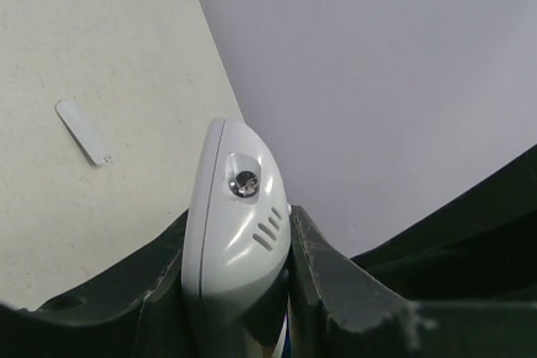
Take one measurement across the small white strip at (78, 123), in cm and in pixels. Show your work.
True size ≈ 6.2 cm
Edges: (63, 101), (106, 162)
Apparent size = √((106 − 63)² + (162 − 101)²) = 75 px
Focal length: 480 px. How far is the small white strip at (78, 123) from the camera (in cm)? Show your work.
Distance from the camera = focal length × true size / apparent size = 480 × 6.2 / 75 = 39.7 cm
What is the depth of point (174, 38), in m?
0.685
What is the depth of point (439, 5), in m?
0.785
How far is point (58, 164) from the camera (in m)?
0.363
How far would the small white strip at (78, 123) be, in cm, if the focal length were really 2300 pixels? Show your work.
Distance from the camera = focal length × true size / apparent size = 2300 × 6.2 / 75 = 190.1 cm
